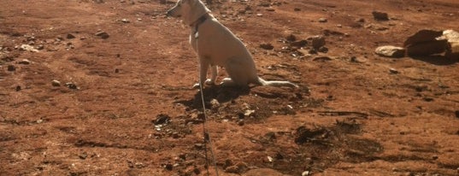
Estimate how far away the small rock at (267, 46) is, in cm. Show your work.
Opposite edges: (259, 45), (274, 47)
Physical size ≈ 32.5 cm
Size in pixels = √((274 − 259)² + (47 − 45)²) = 15 px
Focal length ≈ 500 px
Distance = focal length × physical size / size in pixels = 500 × 32.5 / 15 = 1083.3 cm
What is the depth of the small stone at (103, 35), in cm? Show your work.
Opposite edges: (96, 33), (109, 37)
Physical size ≈ 29.2 cm
Size in pixels = √((109 − 96)² + (37 − 33)²) = 14 px
Distance = focal length × physical size / size in pixels = 500 × 29.2 / 14 = 1042.9 cm
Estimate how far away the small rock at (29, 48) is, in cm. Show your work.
Opposite edges: (19, 46), (38, 50)
Physical size ≈ 39.6 cm
Size in pixels = √((38 − 19)² + (50 − 46)²) = 19 px
Distance = focal length × physical size / size in pixels = 500 × 39.6 / 19 = 1042.1 cm
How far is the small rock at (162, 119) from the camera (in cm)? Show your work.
Opposite edges: (152, 121), (170, 118)
Physical size ≈ 24.0 cm
Size in pixels = √((170 − 152)² + (121 − 118)²) = 18 px
Distance = focal length × physical size / size in pixels = 500 × 24.0 / 18 = 666.7 cm
